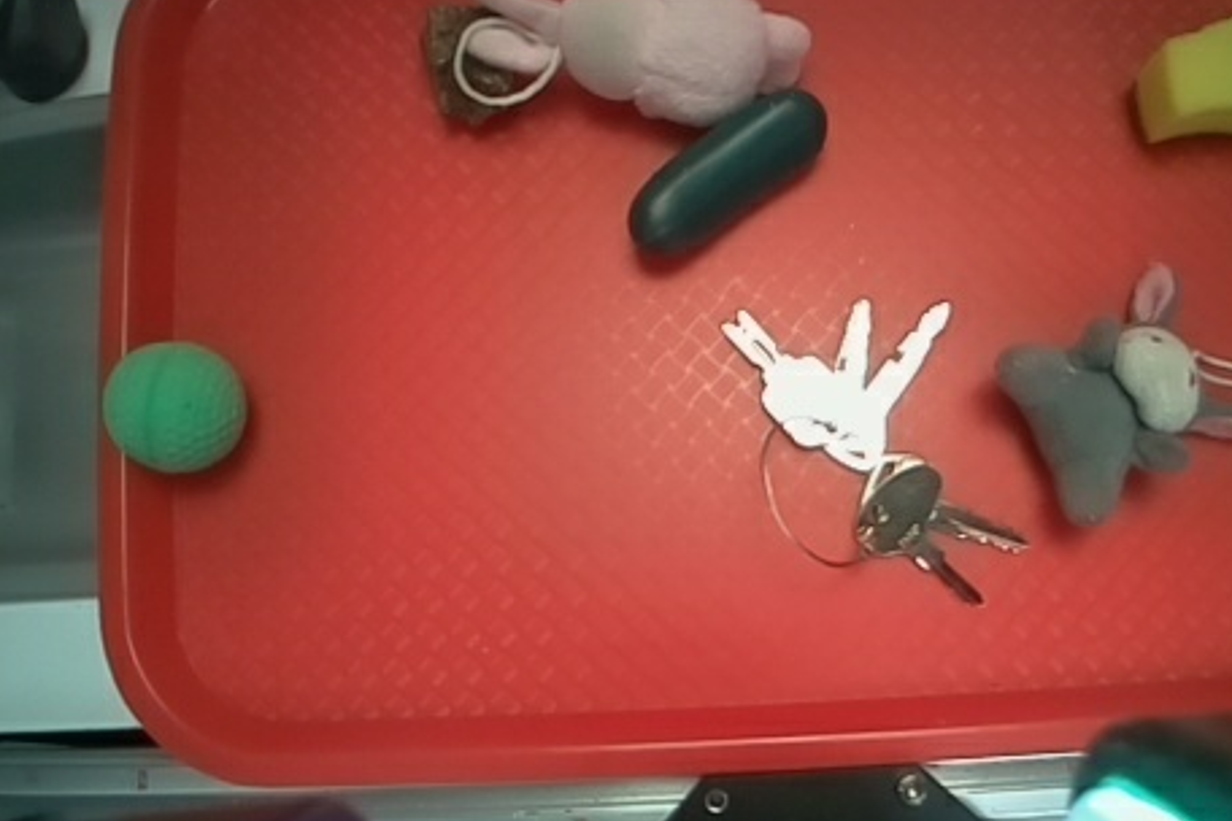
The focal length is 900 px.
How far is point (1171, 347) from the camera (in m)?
0.258
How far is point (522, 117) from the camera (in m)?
0.296
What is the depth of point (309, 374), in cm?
29.0
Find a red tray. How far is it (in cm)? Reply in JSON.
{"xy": [606, 690], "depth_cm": 28.6}
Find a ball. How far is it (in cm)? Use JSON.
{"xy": [176, 406], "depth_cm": 25.1}
